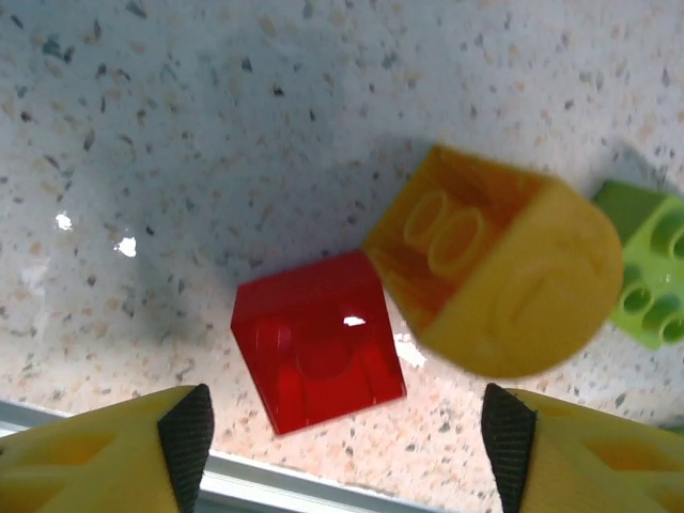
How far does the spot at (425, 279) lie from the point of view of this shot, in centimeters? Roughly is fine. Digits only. 7
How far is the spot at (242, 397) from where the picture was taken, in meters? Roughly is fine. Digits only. 0.12
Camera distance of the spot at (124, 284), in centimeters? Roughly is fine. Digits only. 10
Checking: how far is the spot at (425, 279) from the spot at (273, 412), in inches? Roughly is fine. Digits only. 2
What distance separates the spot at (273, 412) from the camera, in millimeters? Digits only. 91
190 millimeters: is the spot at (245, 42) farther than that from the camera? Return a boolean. false
